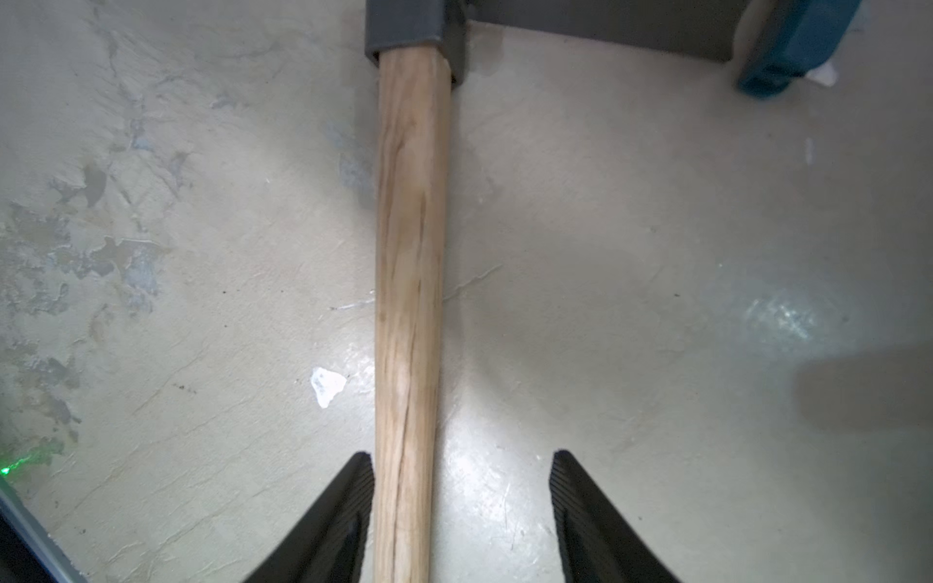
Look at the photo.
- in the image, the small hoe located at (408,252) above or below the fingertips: above
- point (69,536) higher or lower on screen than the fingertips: lower
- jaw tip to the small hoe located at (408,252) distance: 7.3cm
